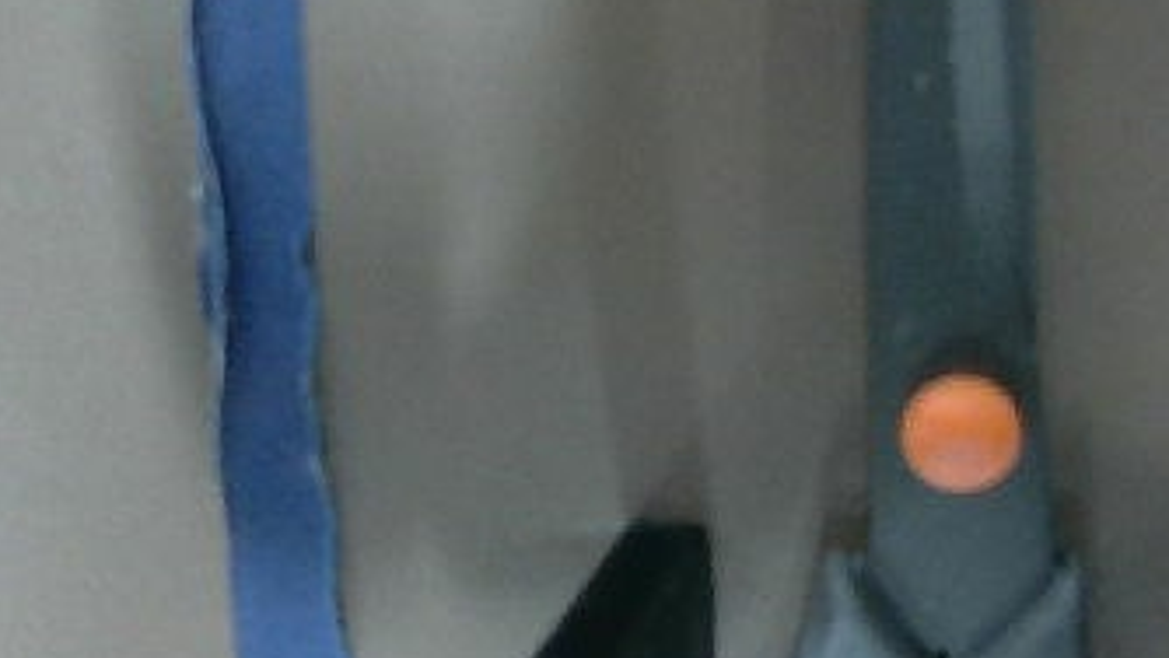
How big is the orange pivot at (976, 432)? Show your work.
Real size ≈ 1.0 cm
Endpoints: (901, 432), (1023, 432)
Apparent size = 1023 - 901 = 122 px
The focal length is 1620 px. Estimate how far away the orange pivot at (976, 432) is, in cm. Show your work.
Depth = focal length × real size / apparent size = 1620 × 1.0 / 122 = 13.3 cm
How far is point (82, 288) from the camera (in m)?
0.13
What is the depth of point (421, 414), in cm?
13.9
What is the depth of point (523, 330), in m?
0.14
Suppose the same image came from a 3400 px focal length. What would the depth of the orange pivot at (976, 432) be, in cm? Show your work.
Depth = focal length × real size / apparent size = 3400 × 1.0 / 122 = 27.9 cm
